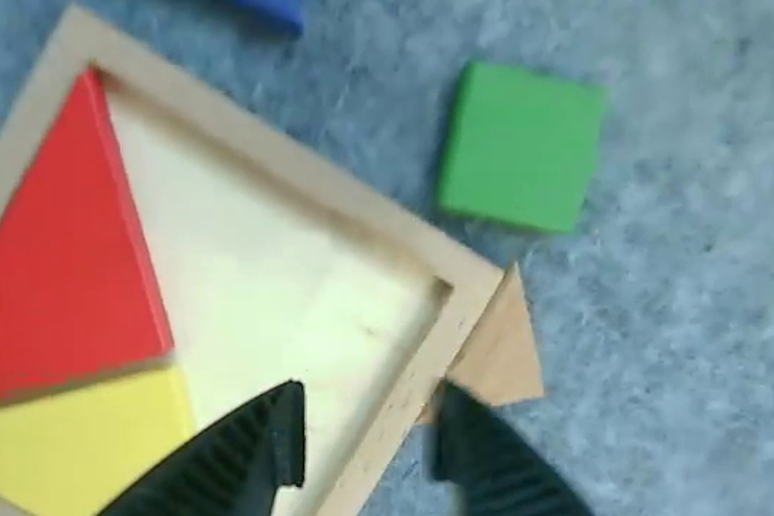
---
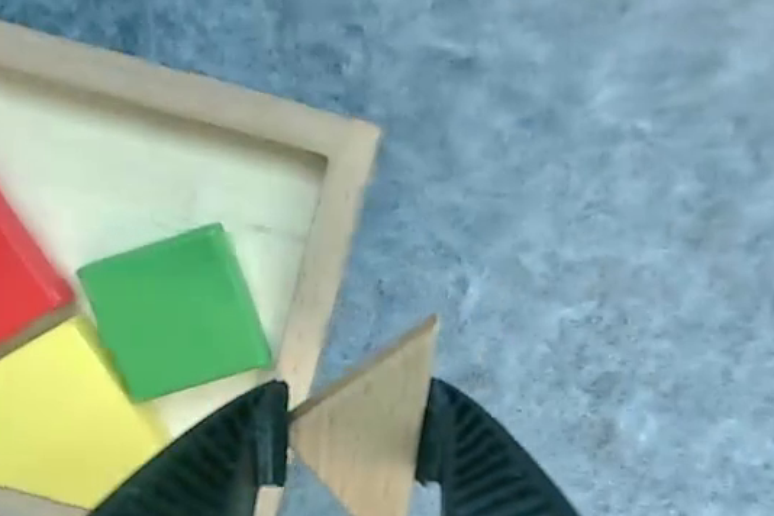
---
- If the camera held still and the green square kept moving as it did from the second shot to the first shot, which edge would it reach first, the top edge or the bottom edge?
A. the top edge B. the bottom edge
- A.
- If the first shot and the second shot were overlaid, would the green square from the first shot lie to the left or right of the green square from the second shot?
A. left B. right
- B.
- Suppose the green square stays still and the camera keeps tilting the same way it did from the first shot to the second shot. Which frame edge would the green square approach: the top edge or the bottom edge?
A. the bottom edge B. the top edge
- A.
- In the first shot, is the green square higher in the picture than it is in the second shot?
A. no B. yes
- B.
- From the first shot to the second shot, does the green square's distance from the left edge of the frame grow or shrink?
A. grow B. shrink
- B.
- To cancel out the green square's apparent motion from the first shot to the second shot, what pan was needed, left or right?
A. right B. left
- B.
